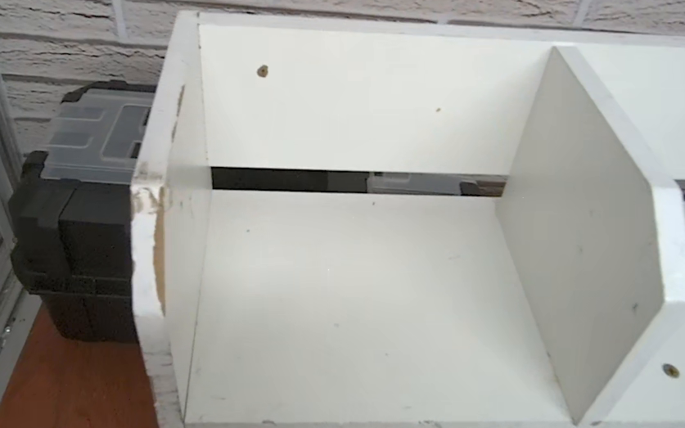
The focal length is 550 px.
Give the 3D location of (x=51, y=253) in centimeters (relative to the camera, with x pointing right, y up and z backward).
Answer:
(-24.4, -3.1, -44.6)

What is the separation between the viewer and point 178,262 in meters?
0.225

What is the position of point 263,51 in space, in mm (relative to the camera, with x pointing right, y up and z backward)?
(-41, 77, -277)

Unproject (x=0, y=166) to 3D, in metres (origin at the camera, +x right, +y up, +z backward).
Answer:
(-0.377, 0.049, -0.582)

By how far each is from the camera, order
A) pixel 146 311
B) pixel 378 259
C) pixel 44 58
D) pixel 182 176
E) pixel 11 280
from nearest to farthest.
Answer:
1. pixel 146 311
2. pixel 182 176
3. pixel 378 259
4. pixel 44 58
5. pixel 11 280

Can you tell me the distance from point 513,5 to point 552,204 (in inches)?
12.94

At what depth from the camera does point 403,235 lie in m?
0.338

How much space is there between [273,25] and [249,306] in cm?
13.6

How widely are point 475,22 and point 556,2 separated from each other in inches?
3.11

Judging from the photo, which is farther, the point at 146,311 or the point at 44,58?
the point at 44,58

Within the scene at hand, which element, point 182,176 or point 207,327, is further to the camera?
point 207,327

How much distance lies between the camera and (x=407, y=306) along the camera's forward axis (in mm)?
304

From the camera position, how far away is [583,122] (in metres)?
0.262

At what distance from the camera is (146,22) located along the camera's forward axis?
1.774 ft

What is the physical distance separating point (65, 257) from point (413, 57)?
332mm

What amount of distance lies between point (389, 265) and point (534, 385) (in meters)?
0.094

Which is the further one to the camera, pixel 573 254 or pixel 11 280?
pixel 11 280

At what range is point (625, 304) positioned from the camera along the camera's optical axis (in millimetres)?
233

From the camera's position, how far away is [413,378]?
0.904 feet

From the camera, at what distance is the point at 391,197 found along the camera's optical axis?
35.9 cm

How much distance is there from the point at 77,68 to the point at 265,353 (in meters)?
0.439

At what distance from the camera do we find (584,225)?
261mm

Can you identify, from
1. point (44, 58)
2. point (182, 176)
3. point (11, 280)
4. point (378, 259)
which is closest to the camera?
point (182, 176)
